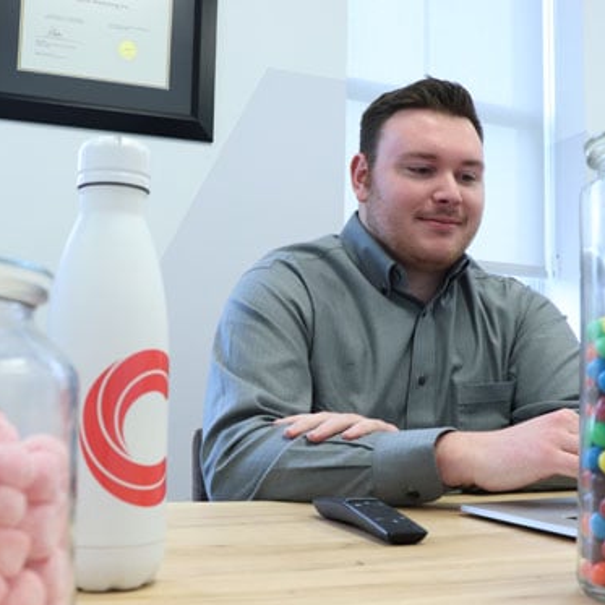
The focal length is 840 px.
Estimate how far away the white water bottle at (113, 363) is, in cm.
48.2
